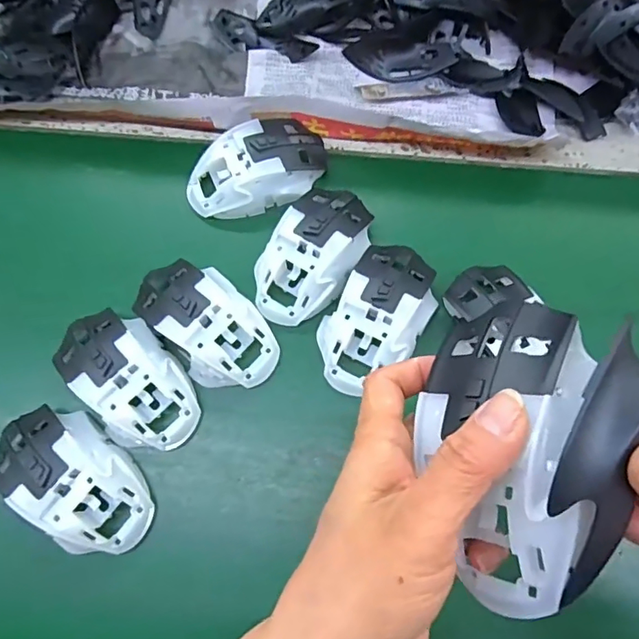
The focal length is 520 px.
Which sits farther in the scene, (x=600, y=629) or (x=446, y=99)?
(x=446, y=99)

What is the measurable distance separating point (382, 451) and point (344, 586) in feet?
0.155

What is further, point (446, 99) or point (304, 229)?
point (446, 99)

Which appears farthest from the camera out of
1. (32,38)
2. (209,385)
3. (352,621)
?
(32,38)

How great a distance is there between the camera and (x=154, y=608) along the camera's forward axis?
13.35 inches

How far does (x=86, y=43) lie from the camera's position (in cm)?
46.5

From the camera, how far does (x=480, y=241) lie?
462 millimetres

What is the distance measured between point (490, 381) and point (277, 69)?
0.385 m

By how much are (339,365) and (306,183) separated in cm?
15.7

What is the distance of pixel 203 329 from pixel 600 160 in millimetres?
352

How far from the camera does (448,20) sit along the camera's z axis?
460 mm

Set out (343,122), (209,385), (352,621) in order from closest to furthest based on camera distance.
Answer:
(352,621) → (209,385) → (343,122)

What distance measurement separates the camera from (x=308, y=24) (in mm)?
466

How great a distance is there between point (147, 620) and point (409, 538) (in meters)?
0.264

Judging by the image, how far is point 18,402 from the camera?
0.377m

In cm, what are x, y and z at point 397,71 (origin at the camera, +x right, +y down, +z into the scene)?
(7.1, -22.4, 46.7)

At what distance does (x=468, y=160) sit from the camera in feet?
1.431

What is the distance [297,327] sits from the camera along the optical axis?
384 mm

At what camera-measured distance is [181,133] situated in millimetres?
452

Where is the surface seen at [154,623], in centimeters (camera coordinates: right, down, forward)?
(-10.9, 20.1, 34.1)

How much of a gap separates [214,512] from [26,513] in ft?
0.376

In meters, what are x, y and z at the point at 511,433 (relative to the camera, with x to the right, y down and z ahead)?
(0.064, 0.038, 0.172)

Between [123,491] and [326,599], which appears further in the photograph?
[123,491]
